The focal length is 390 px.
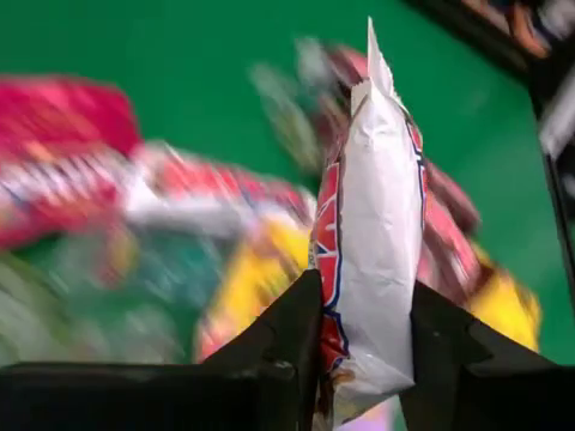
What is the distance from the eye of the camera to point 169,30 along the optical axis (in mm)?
248

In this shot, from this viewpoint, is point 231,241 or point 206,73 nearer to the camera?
point 231,241

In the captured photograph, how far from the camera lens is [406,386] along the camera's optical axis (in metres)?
0.08

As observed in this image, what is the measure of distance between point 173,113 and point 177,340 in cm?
12.5

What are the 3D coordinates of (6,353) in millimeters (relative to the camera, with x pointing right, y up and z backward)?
(-92, -45, -128)

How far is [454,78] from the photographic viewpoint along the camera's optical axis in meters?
0.39

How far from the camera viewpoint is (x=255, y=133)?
9.25 inches

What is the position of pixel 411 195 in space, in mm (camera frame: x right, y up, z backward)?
(28, 4, -85)

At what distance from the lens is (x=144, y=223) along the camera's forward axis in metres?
0.16

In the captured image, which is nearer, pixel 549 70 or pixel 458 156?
pixel 458 156

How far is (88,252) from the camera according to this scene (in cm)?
14.8

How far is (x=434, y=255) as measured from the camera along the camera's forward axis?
8.50 inches

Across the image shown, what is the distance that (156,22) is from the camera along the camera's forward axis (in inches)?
9.71

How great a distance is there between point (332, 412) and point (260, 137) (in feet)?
0.59

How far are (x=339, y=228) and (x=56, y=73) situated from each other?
0.19 metres

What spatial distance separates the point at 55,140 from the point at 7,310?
71 mm

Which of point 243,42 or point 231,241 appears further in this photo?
point 243,42
